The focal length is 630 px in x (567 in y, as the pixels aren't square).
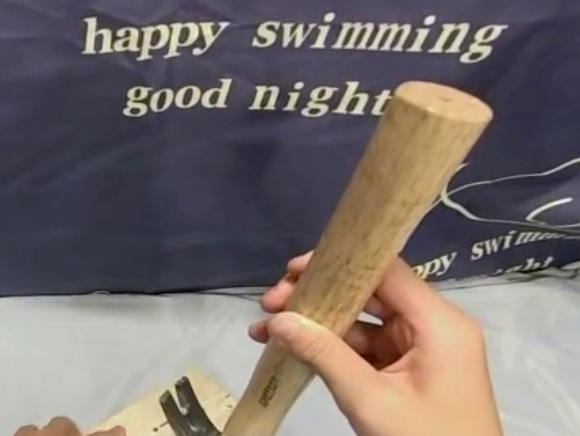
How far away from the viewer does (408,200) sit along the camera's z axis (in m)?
0.278

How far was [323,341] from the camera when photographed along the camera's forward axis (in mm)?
318

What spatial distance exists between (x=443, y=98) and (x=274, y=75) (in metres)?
0.223

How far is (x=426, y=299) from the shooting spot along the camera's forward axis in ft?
1.038

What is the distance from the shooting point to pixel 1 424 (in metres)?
0.510

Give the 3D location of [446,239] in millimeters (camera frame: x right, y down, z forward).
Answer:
(145, 27, 691)

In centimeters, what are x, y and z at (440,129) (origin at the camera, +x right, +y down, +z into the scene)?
(5.0, -3.3, 25.9)

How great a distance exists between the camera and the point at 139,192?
51.6cm

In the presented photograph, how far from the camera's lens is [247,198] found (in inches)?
20.98

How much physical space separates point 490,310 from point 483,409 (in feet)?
1.459

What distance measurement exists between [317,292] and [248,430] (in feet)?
0.469

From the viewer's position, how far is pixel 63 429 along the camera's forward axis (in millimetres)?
436

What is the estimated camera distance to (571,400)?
2.153ft

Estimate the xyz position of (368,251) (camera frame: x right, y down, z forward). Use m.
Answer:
(0.032, 0.017, 0.297)

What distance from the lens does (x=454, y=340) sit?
1.011 ft
